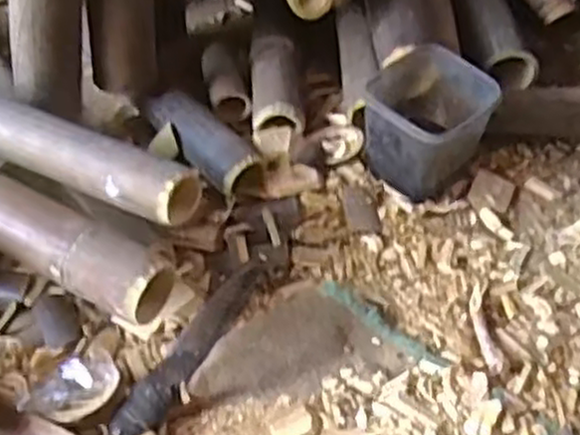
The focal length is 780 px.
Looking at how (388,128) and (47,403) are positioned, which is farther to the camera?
(388,128)

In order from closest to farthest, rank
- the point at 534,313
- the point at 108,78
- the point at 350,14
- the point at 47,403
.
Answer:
the point at 47,403 < the point at 534,313 < the point at 108,78 < the point at 350,14

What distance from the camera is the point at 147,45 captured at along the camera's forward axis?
0.865 meters

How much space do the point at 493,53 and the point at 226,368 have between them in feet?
1.566

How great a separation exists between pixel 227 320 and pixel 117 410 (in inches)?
5.24

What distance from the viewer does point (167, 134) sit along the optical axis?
881 millimetres

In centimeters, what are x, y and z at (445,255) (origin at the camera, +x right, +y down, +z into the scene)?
(16.0, 3.9, 80.2)

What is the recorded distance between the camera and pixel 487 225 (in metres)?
0.828

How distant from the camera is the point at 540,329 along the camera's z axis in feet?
2.431

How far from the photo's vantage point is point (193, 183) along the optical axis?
0.729 meters

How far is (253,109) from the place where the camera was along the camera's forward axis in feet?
3.010

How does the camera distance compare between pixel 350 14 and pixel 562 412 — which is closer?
pixel 562 412

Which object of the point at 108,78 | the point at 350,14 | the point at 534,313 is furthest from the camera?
the point at 350,14

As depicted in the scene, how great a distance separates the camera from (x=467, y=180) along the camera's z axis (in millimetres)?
861

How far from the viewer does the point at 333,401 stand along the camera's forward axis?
0.704 meters

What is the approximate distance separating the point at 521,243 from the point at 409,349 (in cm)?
17.8

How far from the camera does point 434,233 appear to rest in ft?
2.688

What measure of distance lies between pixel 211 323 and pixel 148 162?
16.3 cm

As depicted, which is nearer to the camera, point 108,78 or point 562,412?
point 562,412

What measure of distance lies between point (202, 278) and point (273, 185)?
13.7 centimetres

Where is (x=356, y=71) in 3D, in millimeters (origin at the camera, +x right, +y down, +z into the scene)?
(80, -176, 937)

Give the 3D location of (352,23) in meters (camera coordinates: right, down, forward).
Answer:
(0.079, -0.244, 0.982)

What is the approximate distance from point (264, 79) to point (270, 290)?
0.277 m
